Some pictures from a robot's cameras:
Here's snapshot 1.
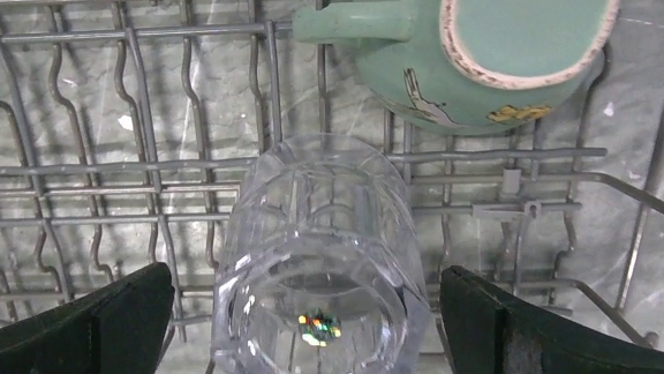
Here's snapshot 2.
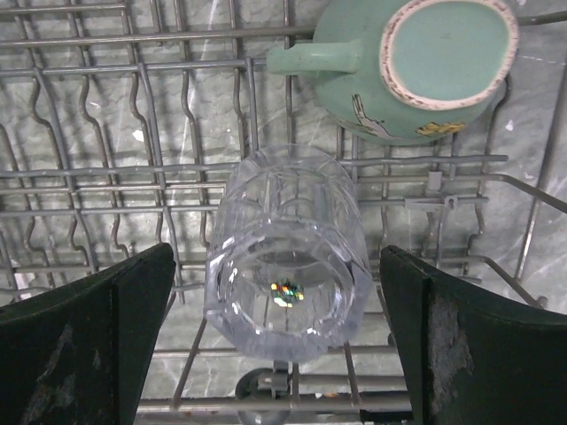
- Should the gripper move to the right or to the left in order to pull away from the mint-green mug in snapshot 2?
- Left
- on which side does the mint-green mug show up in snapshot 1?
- Right
